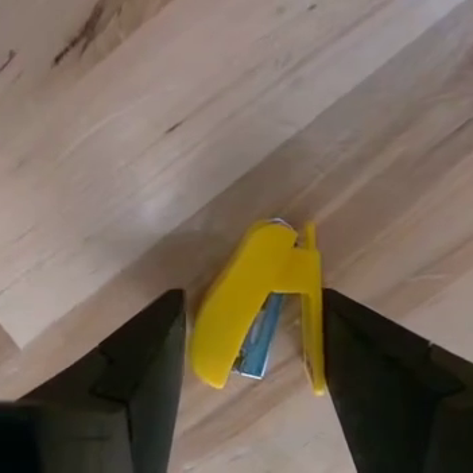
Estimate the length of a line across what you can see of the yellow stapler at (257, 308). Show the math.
True size ≈ 4.1 cm
Opposite edges: (257, 221), (257, 377)
Apparent size = 377 − 221 = 156 px
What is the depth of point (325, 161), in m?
0.108
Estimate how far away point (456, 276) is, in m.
0.109
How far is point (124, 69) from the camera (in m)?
0.109
